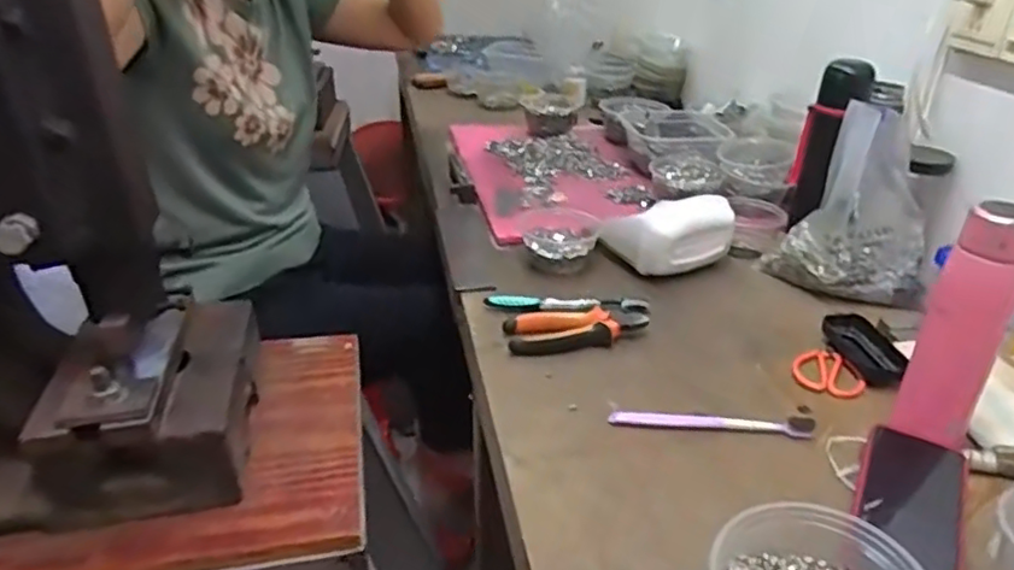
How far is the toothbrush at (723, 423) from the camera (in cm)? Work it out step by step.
Edges: (607, 421), (815, 427)
True size parallel to the image plane: about 18.9 cm
Apparent size = sqrt((815 - 607)^2 + (427 - 421)^2) = 208 px
Focal length: about 700 px
Depth = focal length * true size / apparent size = 700 * 18.9 / 208 = 63.6 cm
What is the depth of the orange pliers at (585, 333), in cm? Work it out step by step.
Edges: (504, 336), (650, 319)
True size parallel to the image plane: about 15.8 cm
Apparent size = sqrt((650 - 504)^2 + (336 - 319)^2) = 147 px
Depth = focal length * true size / apparent size = 700 * 15.8 / 147 = 75.2 cm
